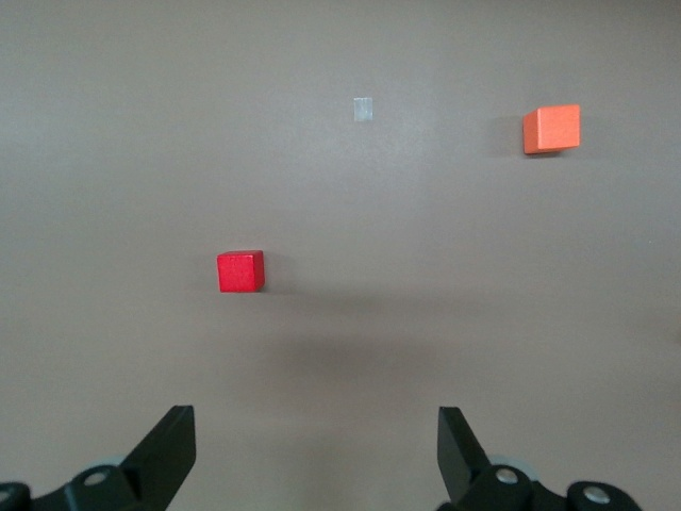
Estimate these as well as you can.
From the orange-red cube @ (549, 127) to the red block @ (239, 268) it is 0.426 m.
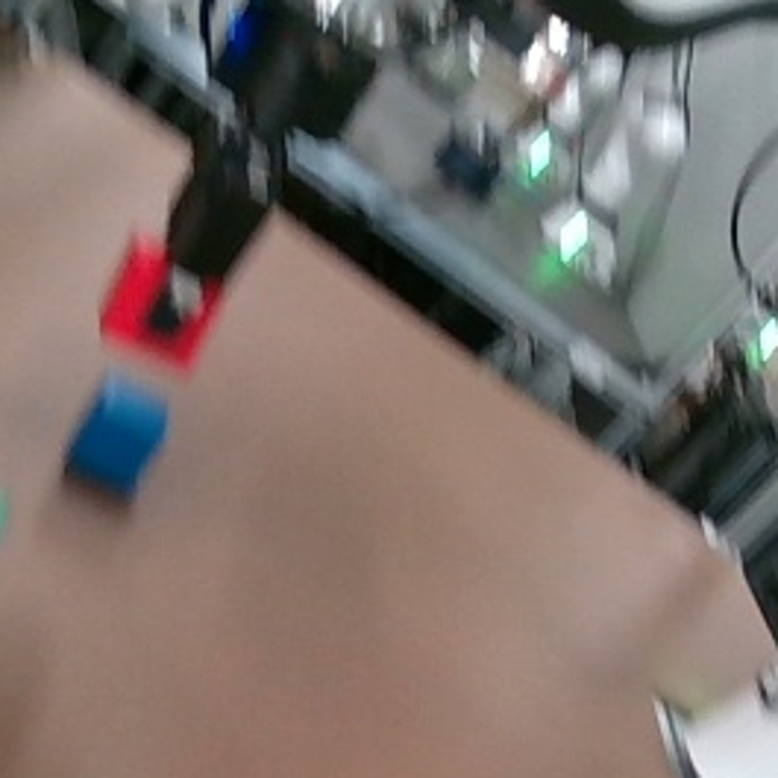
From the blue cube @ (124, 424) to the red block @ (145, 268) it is 0.159 m.
